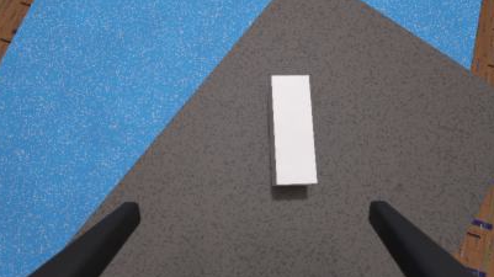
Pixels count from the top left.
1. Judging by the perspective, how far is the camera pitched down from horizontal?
78 degrees.
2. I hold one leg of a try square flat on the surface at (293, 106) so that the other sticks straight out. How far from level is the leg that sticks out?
90 degrees.
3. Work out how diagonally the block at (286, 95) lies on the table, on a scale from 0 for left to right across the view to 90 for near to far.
88 degrees.
